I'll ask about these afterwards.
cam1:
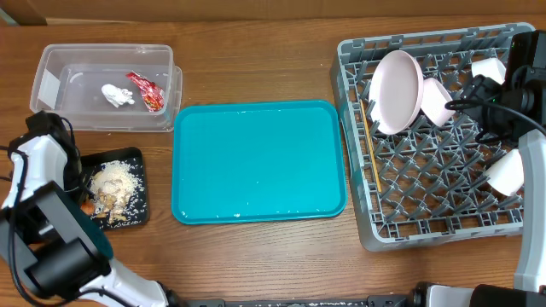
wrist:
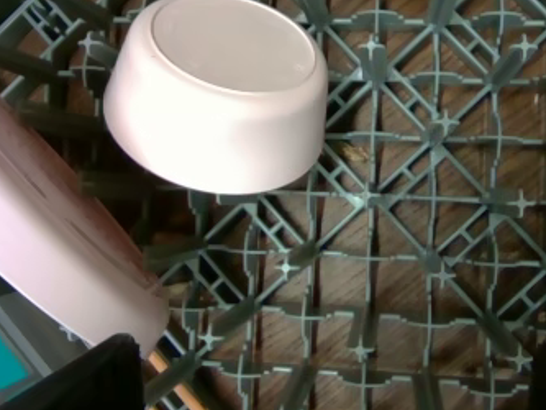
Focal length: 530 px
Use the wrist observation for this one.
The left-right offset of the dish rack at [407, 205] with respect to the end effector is 0.045 m right.
